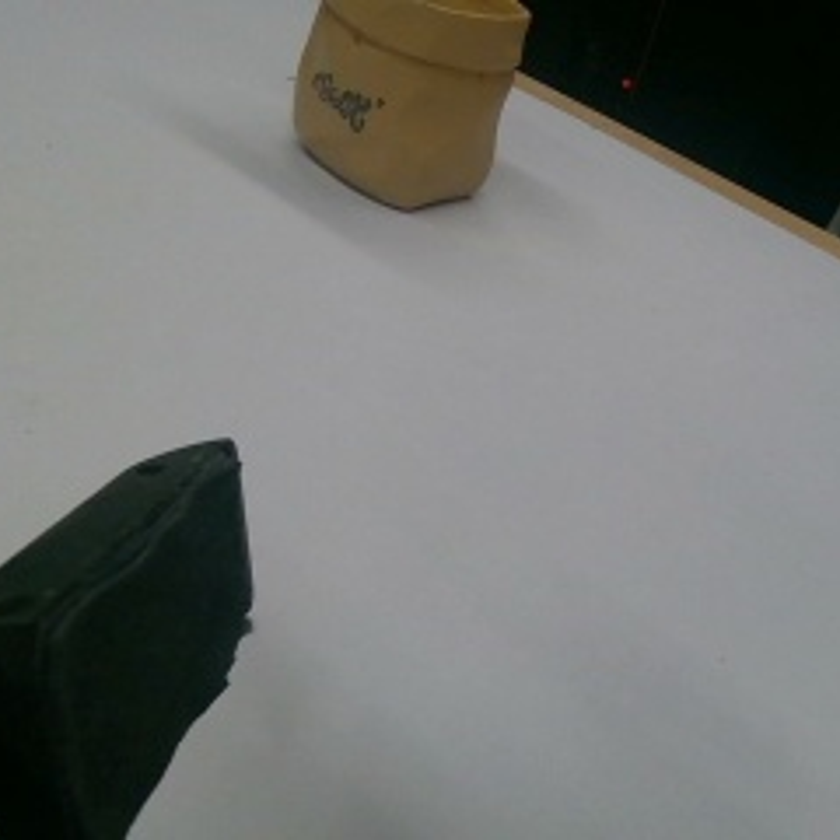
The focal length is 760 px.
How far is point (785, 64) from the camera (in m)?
1.57
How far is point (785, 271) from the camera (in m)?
0.37
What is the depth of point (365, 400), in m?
0.21
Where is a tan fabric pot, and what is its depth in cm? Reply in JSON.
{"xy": [404, 96], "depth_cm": 27.5}
